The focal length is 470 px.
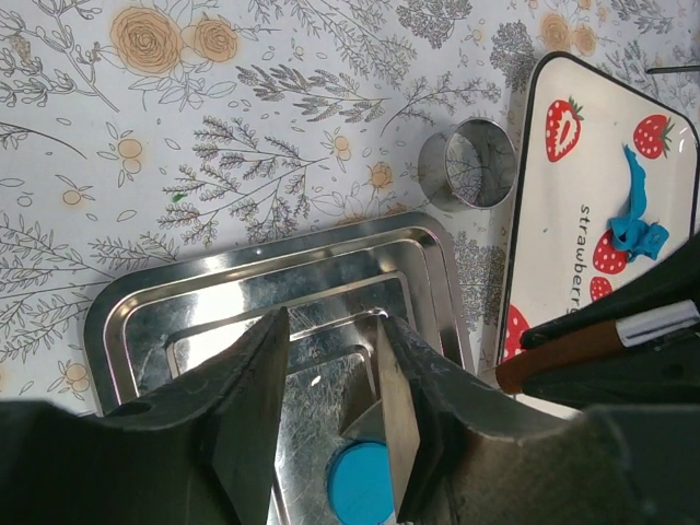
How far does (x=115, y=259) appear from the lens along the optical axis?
267 mm

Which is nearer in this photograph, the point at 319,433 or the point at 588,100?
the point at 319,433

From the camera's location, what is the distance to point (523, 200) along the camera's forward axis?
41.2 centimetres

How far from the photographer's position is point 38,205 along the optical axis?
0.249 meters

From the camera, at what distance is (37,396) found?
24.9 cm

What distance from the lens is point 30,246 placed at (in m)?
0.247

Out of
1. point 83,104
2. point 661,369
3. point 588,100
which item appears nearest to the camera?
point 661,369

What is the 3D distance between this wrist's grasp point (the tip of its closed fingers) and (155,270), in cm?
16.1

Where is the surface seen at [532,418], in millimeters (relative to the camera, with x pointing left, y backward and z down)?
(-27, -69, 23)

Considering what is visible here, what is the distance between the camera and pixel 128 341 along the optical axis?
0.883 feet

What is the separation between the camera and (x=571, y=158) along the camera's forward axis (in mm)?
442

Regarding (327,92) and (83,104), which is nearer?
(83,104)

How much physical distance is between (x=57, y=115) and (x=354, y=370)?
244 mm

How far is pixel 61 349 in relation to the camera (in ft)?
0.834

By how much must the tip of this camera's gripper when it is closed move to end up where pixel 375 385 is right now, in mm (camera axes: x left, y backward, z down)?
(-24, -198, 71)

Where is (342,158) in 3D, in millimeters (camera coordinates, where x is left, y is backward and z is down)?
(5, -335, -74)

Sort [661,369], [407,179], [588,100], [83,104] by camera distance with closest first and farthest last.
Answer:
[661,369]
[83,104]
[407,179]
[588,100]

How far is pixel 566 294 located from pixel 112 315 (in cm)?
38.0

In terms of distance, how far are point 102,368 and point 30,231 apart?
84 millimetres

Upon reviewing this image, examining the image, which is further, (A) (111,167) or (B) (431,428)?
(A) (111,167)

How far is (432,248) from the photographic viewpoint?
363 mm

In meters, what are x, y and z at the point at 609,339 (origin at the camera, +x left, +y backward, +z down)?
(-0.133, -0.241, 0.039)

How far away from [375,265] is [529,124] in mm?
184

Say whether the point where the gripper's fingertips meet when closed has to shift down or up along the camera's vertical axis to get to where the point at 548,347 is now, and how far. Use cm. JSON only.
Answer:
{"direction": "down", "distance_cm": 2.7}

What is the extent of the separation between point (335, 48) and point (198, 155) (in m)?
0.127

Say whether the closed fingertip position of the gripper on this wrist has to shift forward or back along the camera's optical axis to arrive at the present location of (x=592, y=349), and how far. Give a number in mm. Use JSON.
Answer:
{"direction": "forward", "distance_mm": 97}

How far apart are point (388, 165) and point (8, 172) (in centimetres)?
23.8
